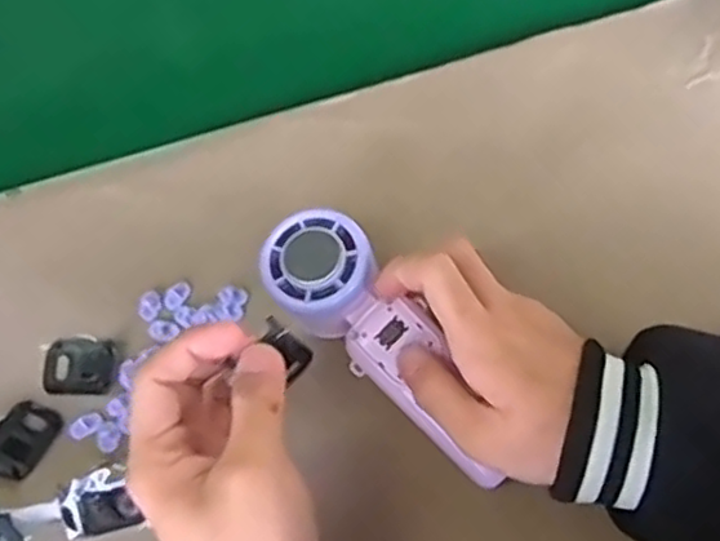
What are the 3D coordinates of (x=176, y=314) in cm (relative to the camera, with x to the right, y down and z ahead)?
(-9.9, 2.3, 44.9)

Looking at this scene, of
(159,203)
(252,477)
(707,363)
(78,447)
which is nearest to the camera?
(252,477)

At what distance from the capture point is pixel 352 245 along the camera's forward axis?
400mm

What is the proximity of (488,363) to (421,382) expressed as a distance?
1.56 inches

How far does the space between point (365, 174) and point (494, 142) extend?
84mm

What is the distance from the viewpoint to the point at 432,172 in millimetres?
486

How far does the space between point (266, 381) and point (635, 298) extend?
0.254 metres

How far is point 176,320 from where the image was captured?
448mm

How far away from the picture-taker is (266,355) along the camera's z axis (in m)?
0.349

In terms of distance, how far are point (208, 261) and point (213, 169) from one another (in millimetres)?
54

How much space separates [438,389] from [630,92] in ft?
0.772

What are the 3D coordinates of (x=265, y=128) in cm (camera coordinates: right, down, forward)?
(-5.4, -8.4, 47.3)

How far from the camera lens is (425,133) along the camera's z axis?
48.4 centimetres

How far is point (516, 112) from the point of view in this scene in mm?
486

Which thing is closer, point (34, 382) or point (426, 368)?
point (426, 368)

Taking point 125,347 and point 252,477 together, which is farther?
point 125,347

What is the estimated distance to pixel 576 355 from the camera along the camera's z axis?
0.359 meters

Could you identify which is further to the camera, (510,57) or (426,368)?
(510,57)

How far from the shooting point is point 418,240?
479mm

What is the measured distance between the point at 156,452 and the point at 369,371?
0.115 metres

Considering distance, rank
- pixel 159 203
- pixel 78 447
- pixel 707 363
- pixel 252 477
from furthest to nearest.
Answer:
1. pixel 159 203
2. pixel 78 447
3. pixel 707 363
4. pixel 252 477

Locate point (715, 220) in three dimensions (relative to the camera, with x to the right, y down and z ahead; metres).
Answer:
(0.221, -0.032, 0.473)

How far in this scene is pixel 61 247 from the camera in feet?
1.527
